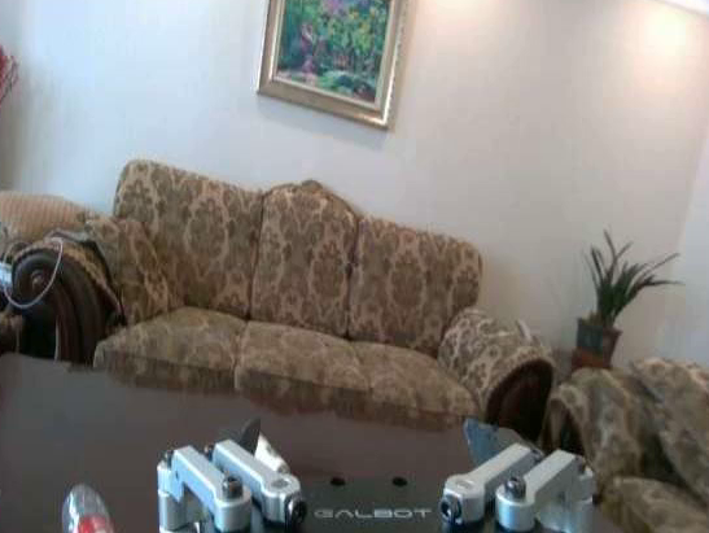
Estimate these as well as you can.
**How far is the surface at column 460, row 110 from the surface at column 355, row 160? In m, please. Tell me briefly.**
~0.72m

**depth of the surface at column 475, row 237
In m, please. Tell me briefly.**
It's 2.84m away.

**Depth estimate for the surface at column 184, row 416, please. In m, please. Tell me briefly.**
1.11m or so.

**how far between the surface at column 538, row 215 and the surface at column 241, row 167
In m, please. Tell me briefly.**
It's about 1.97m.

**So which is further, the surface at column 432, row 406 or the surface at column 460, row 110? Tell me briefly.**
The surface at column 460, row 110 is the more distant one.

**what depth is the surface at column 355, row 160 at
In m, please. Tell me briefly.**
I'd estimate 2.66m.

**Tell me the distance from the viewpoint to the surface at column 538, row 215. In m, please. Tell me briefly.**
Somewhere near 2.90m.

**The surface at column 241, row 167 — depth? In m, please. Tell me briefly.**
The surface at column 241, row 167 sits about 2.54m away.

